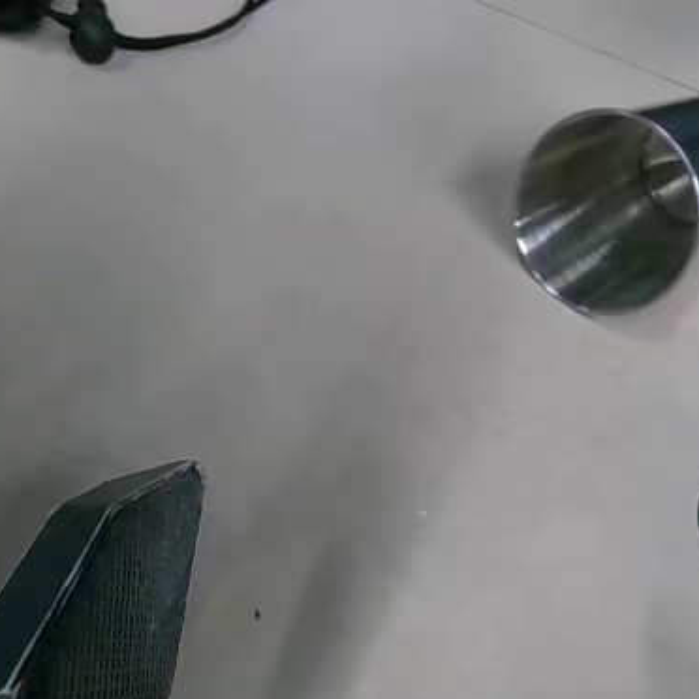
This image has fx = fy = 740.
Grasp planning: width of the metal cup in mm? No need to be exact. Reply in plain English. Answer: My estimate is 82 millimetres.
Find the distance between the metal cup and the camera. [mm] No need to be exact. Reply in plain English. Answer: 246 millimetres, roughly.
